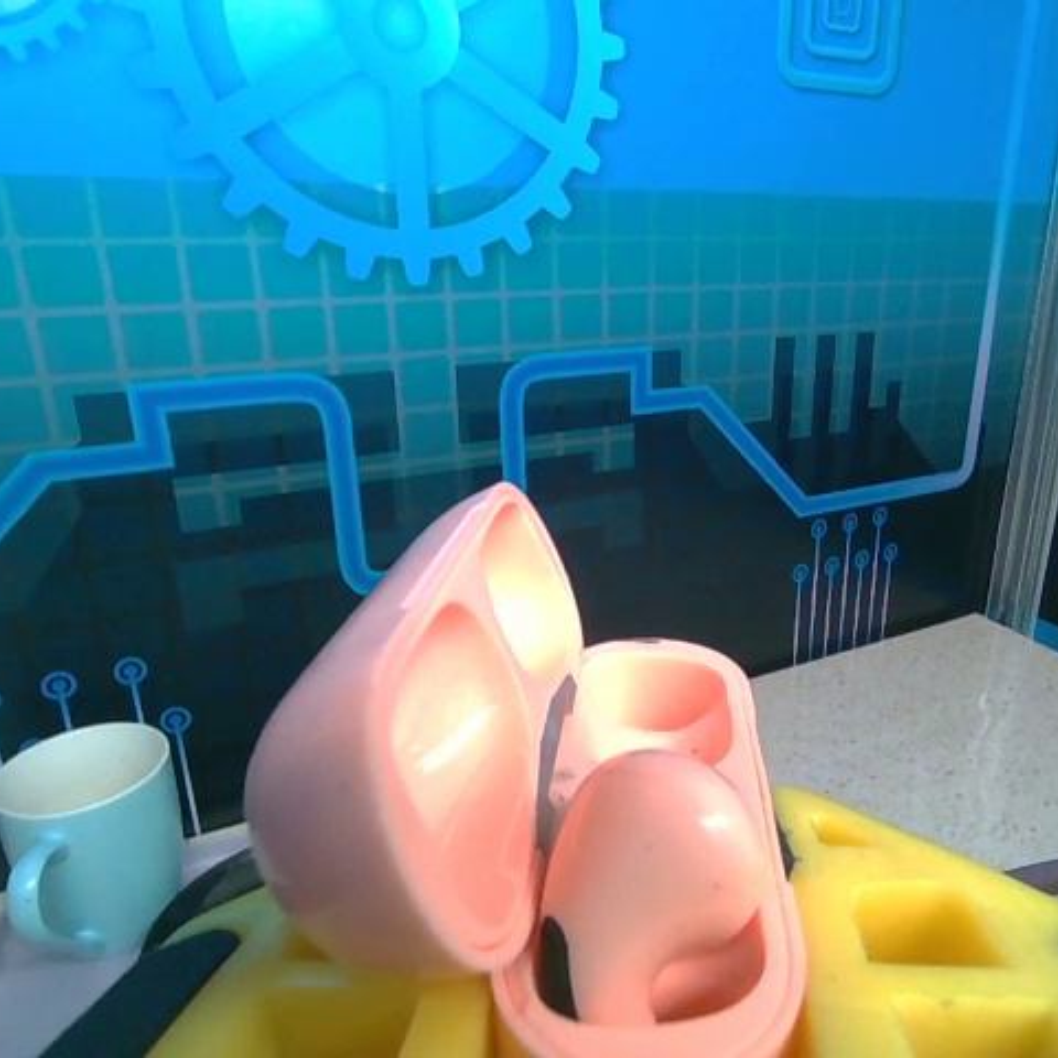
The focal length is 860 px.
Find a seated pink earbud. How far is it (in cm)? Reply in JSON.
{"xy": [657, 869], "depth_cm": 5.6}
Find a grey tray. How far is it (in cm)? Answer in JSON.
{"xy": [29, 992], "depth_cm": 43.5}
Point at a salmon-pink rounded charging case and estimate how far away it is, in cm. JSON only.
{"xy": [397, 770], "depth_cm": 4.9}
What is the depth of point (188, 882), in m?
0.503
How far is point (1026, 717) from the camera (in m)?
0.705
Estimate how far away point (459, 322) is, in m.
0.556
